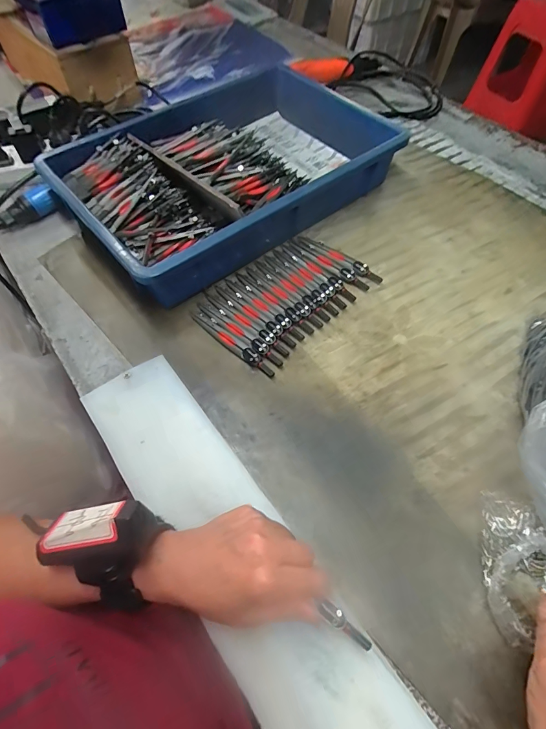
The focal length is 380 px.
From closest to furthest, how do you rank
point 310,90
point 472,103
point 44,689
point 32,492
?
point 44,689
point 32,492
point 310,90
point 472,103

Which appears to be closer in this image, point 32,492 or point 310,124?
point 32,492

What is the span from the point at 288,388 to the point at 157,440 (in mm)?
141

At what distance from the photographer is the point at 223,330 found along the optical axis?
1.411ft

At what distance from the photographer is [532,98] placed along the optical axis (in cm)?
151.3

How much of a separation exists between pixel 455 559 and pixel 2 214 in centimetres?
66.0

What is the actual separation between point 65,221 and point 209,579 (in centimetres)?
51.6

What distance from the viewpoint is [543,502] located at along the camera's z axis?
0.952 feet

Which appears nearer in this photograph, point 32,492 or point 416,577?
point 416,577

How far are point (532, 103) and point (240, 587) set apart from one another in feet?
6.758

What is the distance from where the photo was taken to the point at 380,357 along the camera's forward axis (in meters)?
0.420

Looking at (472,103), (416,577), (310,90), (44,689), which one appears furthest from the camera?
(472,103)

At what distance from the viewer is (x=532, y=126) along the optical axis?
1648mm

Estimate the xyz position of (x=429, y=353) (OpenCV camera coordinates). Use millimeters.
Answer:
(176, -12, 424)

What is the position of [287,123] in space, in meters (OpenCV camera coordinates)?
(0.025, -0.418, 0.654)

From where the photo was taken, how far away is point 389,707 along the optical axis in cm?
26.1

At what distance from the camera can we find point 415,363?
417 mm

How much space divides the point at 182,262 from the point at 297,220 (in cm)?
17.9

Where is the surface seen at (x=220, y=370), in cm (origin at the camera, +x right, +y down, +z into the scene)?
(-5.7, 0.6, 41.0)

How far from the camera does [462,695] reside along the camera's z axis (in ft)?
0.893

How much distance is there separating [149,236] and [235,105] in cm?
30.0

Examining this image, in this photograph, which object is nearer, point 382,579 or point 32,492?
point 382,579

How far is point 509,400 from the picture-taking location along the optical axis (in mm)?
393
